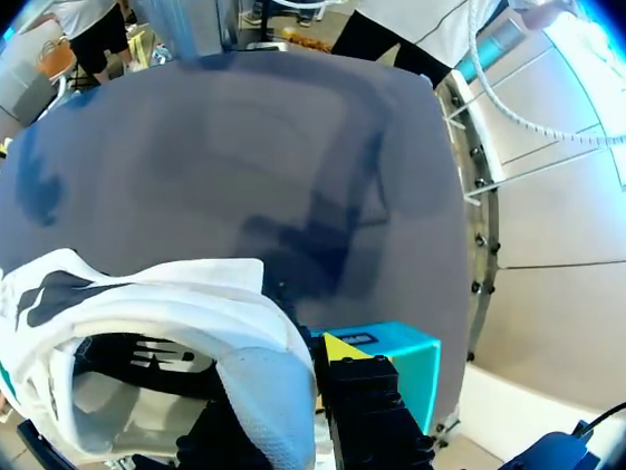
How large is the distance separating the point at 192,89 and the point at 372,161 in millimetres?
433

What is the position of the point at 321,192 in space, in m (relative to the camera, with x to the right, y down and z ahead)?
(0.017, -0.078, 0.430)

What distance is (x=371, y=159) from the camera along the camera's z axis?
18.12 inches

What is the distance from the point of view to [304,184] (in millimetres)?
426

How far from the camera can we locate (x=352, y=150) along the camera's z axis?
1.491 ft

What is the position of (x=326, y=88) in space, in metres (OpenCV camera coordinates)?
(0.033, -0.335, 0.467)

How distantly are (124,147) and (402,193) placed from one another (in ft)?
2.003

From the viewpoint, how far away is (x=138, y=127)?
0.377m

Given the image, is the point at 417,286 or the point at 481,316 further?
the point at 481,316

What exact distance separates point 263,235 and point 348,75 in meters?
0.442

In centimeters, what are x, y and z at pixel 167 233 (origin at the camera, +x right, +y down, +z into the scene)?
(-26.0, -0.4, 36.8)

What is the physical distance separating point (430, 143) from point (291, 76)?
0.366 meters

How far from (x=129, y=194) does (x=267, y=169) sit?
0.936 ft

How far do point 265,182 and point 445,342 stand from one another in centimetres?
52.3

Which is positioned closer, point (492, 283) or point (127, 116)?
point (127, 116)

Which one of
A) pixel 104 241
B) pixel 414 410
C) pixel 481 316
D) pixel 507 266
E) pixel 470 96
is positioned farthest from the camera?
pixel 470 96

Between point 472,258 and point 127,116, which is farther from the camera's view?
point 472,258

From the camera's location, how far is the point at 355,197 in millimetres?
442

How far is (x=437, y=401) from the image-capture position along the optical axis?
42.5 cm

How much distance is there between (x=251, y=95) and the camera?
432 millimetres

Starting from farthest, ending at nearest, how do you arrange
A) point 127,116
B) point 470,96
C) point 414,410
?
point 470,96
point 127,116
point 414,410

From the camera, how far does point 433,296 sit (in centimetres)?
44.9

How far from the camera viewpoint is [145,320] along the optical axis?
67 millimetres
